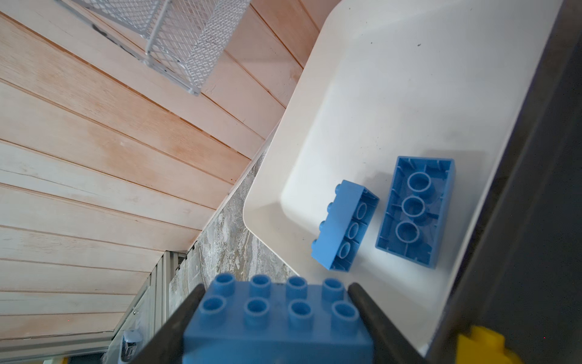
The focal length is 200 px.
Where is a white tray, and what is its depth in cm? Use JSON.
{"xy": [415, 80], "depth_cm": 18.1}
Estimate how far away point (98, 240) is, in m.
0.387
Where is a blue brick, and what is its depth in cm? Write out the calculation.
Location: (352, 207)
Opposite edges: (325, 267), (361, 185)
Size in the image = √((361 - 325)² + (267 - 185)²) = 90 px
Actual size ≈ 6.3 cm
Depth = focal length × actual size / size in the image = 200 × 6.3 / 90 = 14.0 cm
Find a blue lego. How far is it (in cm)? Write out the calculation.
Location: (259, 321)
Opposite edges: (192, 318), (360, 318)
Size in the image = 360 - 192 = 168 px
Actual size ≈ 5.8 cm
Depth = focal length × actual size / size in the image = 200 × 5.8 / 168 = 6.9 cm
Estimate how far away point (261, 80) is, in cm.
34.6
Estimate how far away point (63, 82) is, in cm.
25.4
